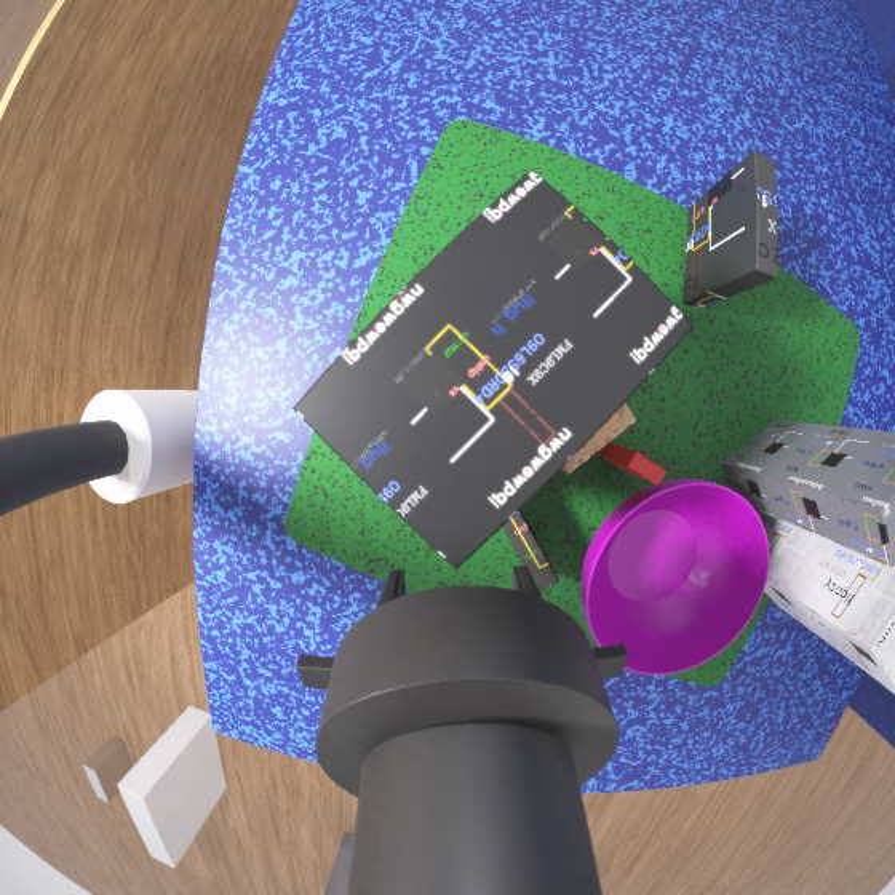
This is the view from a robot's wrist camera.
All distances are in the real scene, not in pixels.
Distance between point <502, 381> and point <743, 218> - 0.193 metres
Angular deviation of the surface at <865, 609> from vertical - 0°
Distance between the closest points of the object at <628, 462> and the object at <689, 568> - 0.005 metres
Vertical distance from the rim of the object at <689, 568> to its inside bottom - 0.052 metres
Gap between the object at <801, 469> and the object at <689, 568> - 0.015 metres
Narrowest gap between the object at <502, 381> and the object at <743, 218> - 0.092 metres
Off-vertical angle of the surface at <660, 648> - 19°
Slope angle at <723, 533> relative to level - 52°
